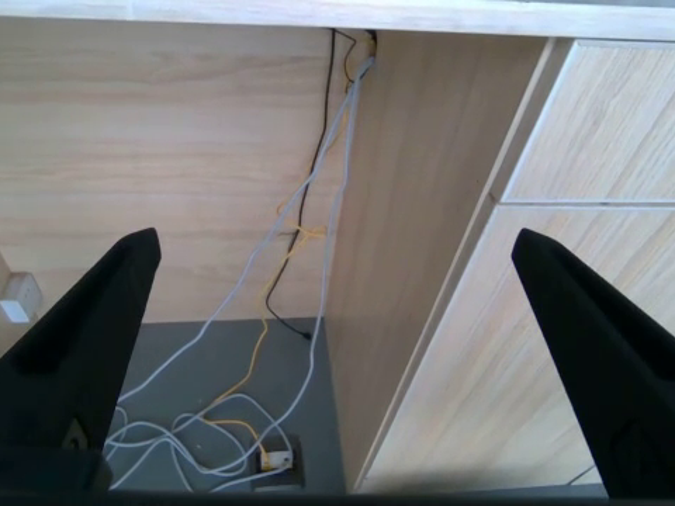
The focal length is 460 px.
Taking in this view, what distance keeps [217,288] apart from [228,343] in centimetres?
14.9

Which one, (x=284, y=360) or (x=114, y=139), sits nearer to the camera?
(x=114, y=139)

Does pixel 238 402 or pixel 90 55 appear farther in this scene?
pixel 238 402

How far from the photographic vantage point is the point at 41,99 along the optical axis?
0.79 m

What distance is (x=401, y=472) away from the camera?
814 millimetres

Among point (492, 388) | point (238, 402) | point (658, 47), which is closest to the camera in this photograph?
point (658, 47)

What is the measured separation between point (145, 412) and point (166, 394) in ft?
0.20

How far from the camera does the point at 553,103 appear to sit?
319 mm

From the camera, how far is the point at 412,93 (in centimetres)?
57.8

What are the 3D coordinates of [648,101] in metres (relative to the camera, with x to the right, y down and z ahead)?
(0.205, -0.100, 0.328)

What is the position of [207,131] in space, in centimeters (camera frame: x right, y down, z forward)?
(-24.0, -22.4, 86.6)

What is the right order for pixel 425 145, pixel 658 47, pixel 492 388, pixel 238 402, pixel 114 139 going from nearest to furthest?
pixel 658 47 → pixel 425 145 → pixel 492 388 → pixel 114 139 → pixel 238 402

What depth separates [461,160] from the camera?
0.44 m

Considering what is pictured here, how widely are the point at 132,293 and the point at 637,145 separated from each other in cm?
36.9

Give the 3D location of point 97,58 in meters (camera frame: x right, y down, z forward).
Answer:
(-0.391, -0.318, 0.753)

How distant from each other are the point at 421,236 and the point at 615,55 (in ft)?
0.88

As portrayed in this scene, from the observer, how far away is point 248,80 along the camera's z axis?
812mm

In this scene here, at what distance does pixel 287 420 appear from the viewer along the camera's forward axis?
1.10 meters

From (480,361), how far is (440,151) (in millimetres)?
248

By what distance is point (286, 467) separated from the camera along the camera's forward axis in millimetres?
1034

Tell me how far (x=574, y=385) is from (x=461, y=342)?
17.03 inches

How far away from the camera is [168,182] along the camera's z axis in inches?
36.70

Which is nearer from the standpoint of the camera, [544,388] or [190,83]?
[544,388]
